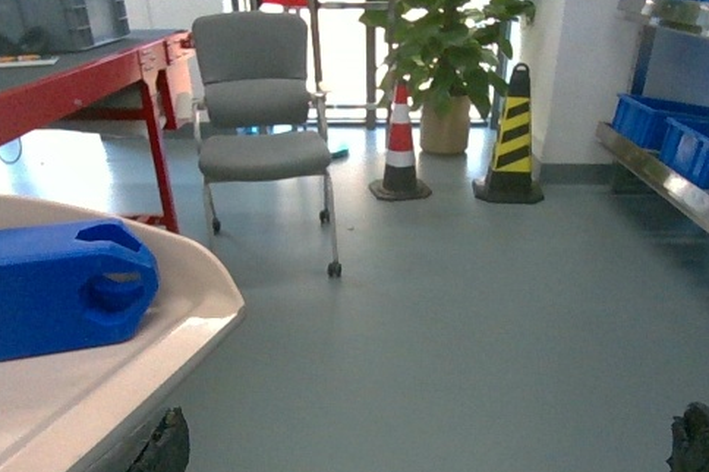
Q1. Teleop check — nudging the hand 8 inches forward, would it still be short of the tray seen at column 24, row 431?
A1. No

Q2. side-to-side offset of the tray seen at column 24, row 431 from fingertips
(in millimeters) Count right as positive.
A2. -140

